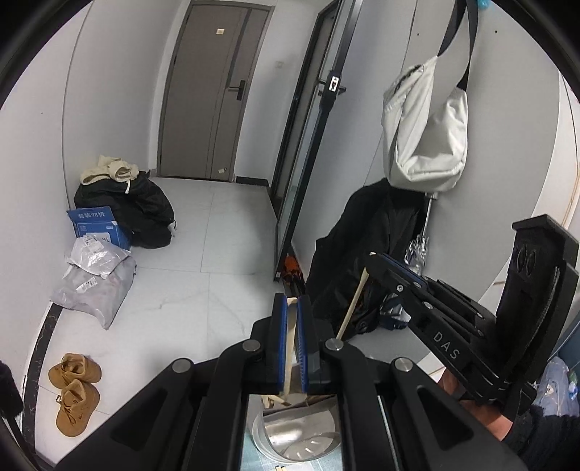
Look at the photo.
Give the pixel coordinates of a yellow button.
Can't see any yellow button.
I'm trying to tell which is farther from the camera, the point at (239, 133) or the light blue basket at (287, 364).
No light blue basket in this image.
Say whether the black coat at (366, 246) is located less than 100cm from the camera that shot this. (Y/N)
Y.
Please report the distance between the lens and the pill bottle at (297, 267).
Not found.
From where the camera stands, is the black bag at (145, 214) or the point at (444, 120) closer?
The point at (444, 120).
